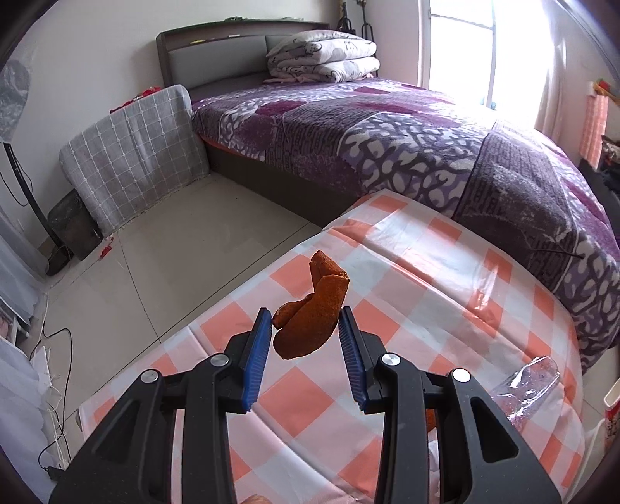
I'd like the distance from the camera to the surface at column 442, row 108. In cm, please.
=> 71.6 cm
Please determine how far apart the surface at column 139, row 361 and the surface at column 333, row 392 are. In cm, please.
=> 24.3 cm
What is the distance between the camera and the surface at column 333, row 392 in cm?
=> 20.9 cm
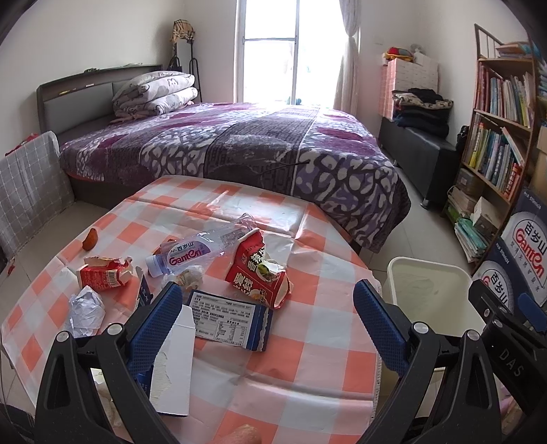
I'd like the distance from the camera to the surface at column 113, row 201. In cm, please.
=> 82.9 cm
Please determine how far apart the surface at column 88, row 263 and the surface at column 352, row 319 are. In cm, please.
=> 41.7 cm
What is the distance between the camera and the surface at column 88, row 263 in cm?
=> 25.4 cm
